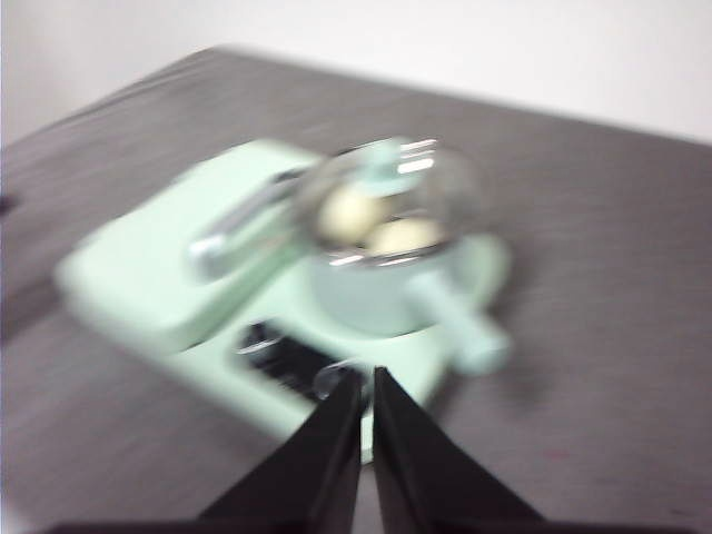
**Give me the range from the camera to the surface at x=412, y=482.**
Relative to the camera, the surface at x=412, y=482 sits at a depth of 7.5 cm.

**Give an estimate of the distance between the surface at x=2, y=367 and the surface at x=412, y=482.**
Between the surface at x=2, y=367 and the surface at x=412, y=482, the distance is 55.5 cm.

**Estimate how far from the lens the surface at x=513, y=169 is.**
In camera coordinates, the surface at x=513, y=169 has a depth of 67.5 cm.

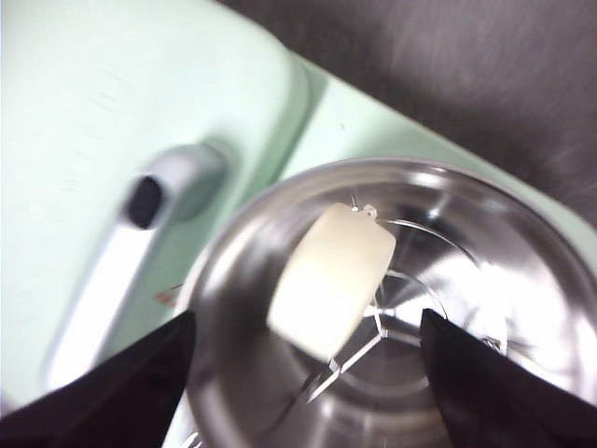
**Give me the range from the camera to the surface at x=446, y=388.**
Relative to the camera, the surface at x=446, y=388 sits at a depth of 10.2 cm.

**Give an estimate of the distance between the surface at x=173, y=409 and the surface at x=283, y=15.**
Between the surface at x=173, y=409 and the surface at x=283, y=15, the distance is 24.7 cm.

**Estimate how far from the lens the surface at x=185, y=189 is.**
In camera coordinates, the surface at x=185, y=189 has a depth of 16.3 cm.

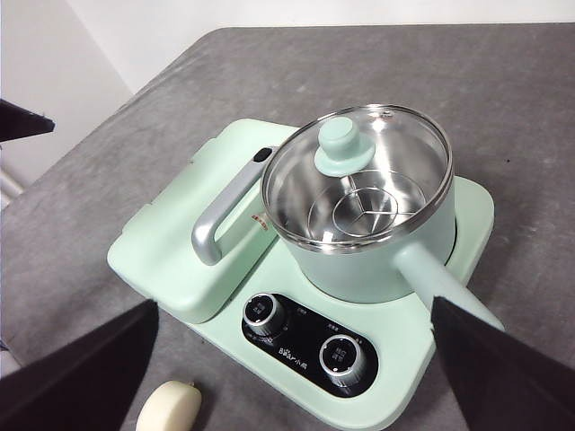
**Give me the range from the camera to the surface at x=469, y=116.**
Relative to the camera, the surface at x=469, y=116 sits at a depth of 52.8 cm.

**Give an estimate of the distance between the surface at x=363, y=358 and the surface at x=560, y=292.**
Between the surface at x=363, y=358 and the surface at x=560, y=292, the distance is 18.9 cm.

**Estimate how far from the lens the surface at x=342, y=74 is.**
In camera coordinates, the surface at x=342, y=74 has a depth of 69.5 cm.

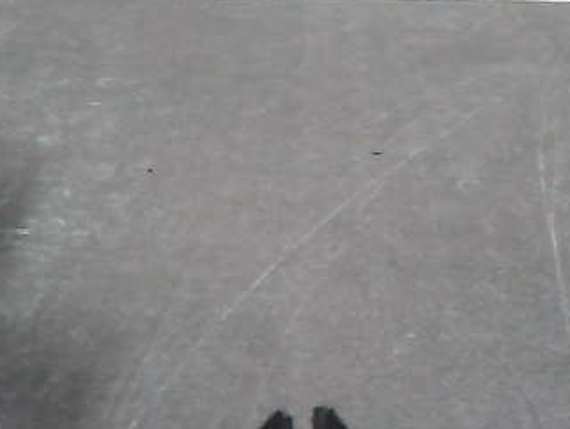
**Give me the range from the camera to the surface at x=372, y=18.**
Relative to the camera, the surface at x=372, y=18 sits at a depth of 64.8 cm.

**Give an estimate of the distance between the surface at x=372, y=18 and the surface at x=183, y=18.**
Between the surface at x=372, y=18 and the surface at x=183, y=18, the distance is 15.1 cm.

**Estimate how far from the lens the surface at x=144, y=327 is.**
In camera coordinates, the surface at x=144, y=327 has a depth of 31.6 cm.

